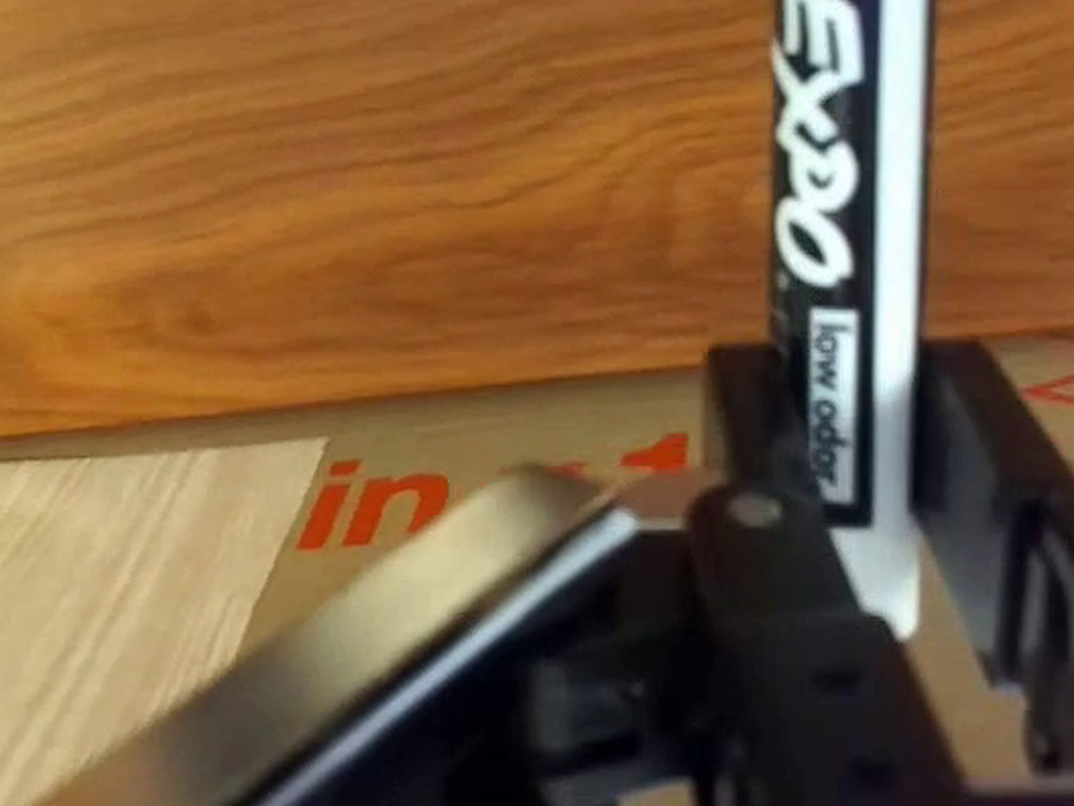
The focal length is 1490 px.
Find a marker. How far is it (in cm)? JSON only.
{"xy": [867, 318], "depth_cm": 15.7}
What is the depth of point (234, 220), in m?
0.348
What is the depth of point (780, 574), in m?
0.116
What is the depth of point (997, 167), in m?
0.325
